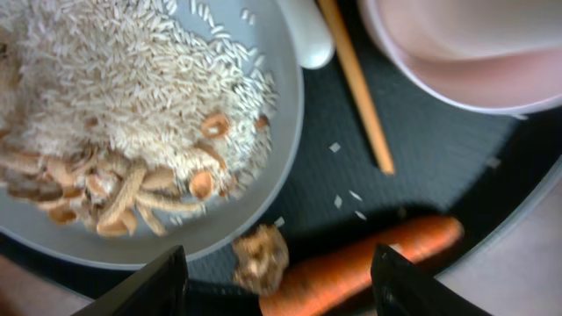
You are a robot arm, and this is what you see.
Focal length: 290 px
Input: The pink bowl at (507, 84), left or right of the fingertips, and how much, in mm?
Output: Looks like 98 millimeters right.
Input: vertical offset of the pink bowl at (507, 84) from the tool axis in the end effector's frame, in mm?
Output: Shift 47 millimeters up.
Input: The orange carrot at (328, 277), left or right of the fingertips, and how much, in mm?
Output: Looks like 29 millimeters right.
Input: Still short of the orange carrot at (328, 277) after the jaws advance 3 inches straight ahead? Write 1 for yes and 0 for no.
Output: 0
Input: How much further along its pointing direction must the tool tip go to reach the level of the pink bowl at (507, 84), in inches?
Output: The pink bowl at (507, 84): 2.1 inches.
